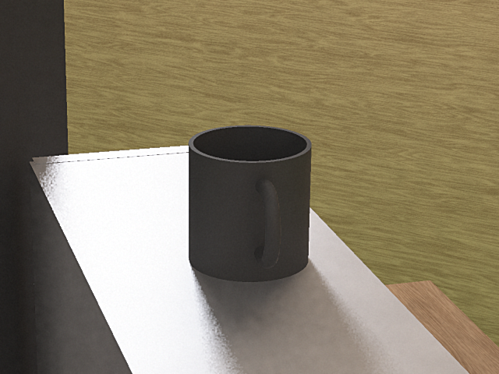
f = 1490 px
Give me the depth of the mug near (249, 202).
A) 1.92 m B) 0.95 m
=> B
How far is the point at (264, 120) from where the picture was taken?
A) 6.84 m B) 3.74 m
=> B
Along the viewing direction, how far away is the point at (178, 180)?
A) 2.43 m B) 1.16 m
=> B
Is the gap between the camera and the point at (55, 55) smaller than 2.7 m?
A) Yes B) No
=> A
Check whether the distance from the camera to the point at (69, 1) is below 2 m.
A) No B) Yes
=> A
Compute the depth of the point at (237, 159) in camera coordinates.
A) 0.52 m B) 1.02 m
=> B
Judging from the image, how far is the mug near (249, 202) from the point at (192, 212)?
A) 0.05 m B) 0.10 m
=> A
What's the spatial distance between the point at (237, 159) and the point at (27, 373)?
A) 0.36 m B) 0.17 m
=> A
